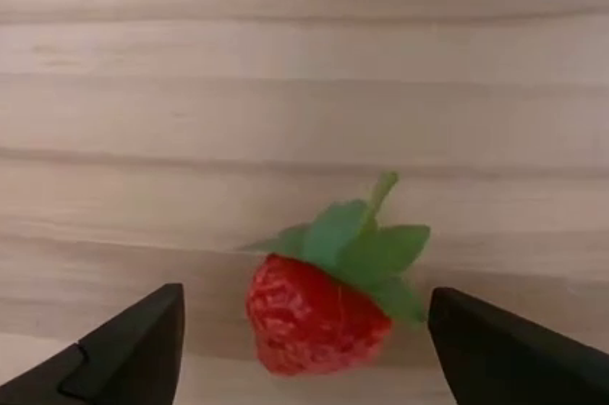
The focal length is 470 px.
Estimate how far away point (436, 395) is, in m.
0.118
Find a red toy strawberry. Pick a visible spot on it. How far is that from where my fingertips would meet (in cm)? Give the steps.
Where the fingertips would meet: at (304, 307), depth ≈ 10.9 cm
Red toy strawberry: at (330, 292), depth ≈ 9.3 cm
Ahead = object depth - fingertip depth = 9.3 - 10.9 = -1.6 cm
Right of the fingertips ≈ 0.4 cm
Down from the fingertips ≈ -0.6 cm
Straight-line distance = √(ahead² + right² + down²) = √((-1.6)² + 0.4² + (-0.6)²) = 1.8 cm
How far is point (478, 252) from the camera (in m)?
0.117
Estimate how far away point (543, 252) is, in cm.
11.5
